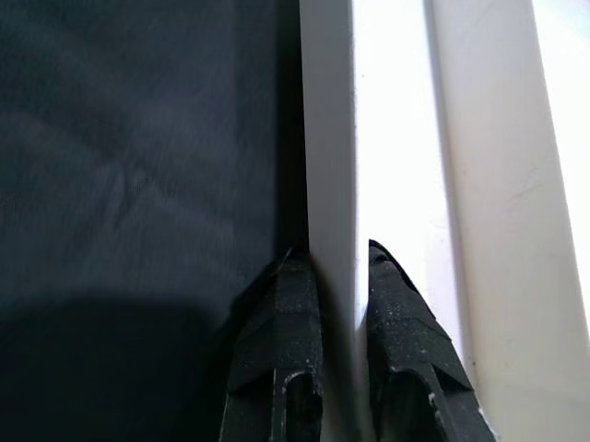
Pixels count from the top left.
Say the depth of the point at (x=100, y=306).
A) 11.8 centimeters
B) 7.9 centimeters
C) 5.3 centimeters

B

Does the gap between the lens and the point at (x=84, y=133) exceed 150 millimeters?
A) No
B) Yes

A

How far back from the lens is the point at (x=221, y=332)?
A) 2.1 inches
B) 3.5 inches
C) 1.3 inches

B

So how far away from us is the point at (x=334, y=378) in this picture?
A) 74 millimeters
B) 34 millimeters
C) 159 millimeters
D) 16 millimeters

A

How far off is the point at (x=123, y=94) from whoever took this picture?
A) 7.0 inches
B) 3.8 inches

B

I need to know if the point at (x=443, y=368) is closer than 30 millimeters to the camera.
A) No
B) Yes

A

